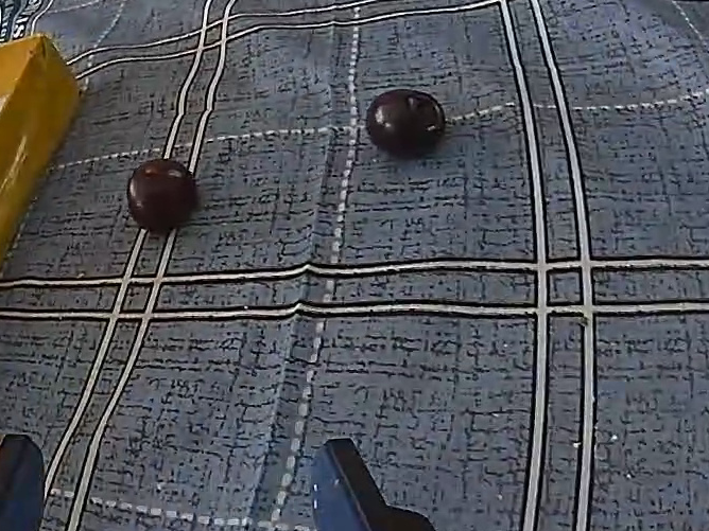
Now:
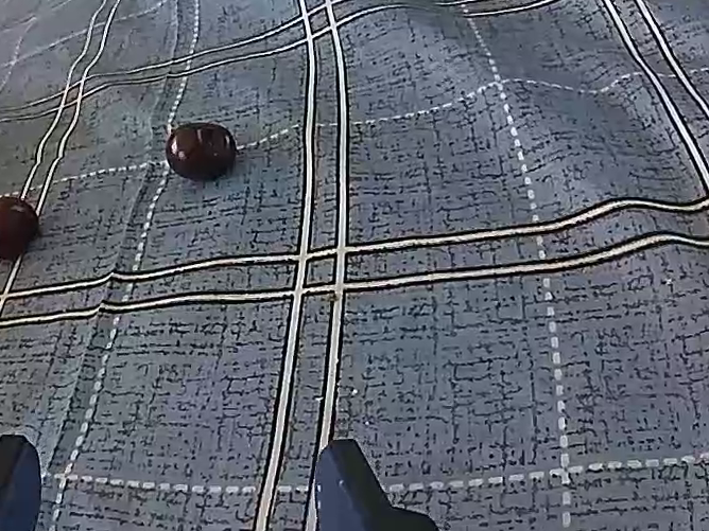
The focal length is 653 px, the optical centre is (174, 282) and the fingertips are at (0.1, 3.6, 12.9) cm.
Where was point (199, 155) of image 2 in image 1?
[410, 128]
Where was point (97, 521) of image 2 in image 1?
out of view
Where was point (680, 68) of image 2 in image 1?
out of view
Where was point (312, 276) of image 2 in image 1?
[556, 292]
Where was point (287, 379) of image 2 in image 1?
[539, 418]
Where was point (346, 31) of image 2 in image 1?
out of view
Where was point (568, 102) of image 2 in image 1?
out of view
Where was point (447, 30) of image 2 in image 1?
[663, 14]
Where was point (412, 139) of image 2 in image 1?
[641, 136]
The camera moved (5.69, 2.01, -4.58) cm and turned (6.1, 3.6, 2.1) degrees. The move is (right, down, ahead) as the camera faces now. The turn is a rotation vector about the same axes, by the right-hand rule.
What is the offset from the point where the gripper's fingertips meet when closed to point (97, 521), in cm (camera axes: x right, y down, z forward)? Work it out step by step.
Same point in image 1: out of view, so can't triangulate
Depth by eye ≈ 19.9 cm
Right of the camera ≈ -2.5 cm
Down from the camera ≈ 7.7 cm
From the fingertips = (right, down, depth) − fingertips = (-2.5, 7.7, 19.9) − (0.1, 3.6, 12.9) = (-2.6, 4.1, 7.0) cm
Between the fingers? no
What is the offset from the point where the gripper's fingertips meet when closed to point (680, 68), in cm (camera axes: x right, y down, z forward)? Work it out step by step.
Same point in image 1: out of view, so can't triangulate
Depth by eye ≈ 19.5 cm
Right of the camera ≈ 20.6 cm
Down from the camera ≈ -8.7 cm
From the fingertips = (right, down, depth) − fingertips = (20.6, -8.7, 19.5) − (0.1, 3.6, 12.9) = (20.5, -12.3, 6.6) cm
Between the fingers? no
